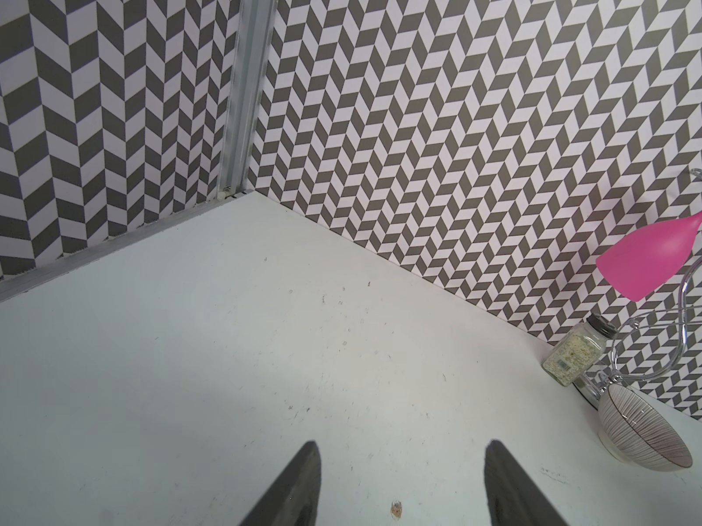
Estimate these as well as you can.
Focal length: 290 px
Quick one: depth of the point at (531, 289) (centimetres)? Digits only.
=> 52.5
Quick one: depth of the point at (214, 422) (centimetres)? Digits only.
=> 22.9
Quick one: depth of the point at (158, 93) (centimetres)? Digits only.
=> 39.5
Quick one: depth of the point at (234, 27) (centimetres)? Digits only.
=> 46.0
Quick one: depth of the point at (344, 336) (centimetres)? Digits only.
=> 34.8
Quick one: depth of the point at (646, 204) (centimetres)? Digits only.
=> 42.6
